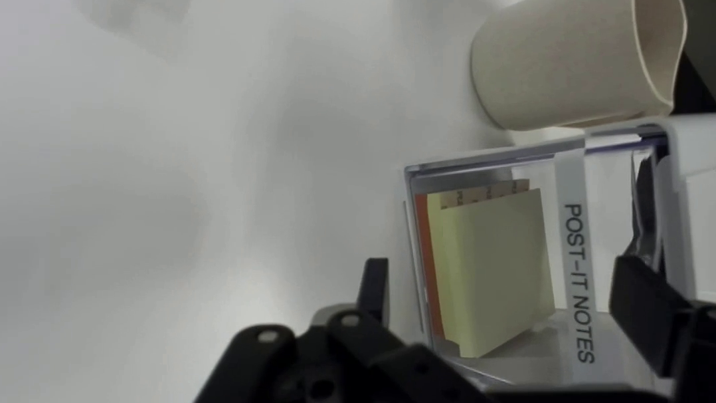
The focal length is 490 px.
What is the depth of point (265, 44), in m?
0.208
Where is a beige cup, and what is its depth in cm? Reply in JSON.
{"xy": [578, 51], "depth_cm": 25.0}
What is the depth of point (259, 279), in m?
0.204
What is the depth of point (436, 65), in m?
0.284
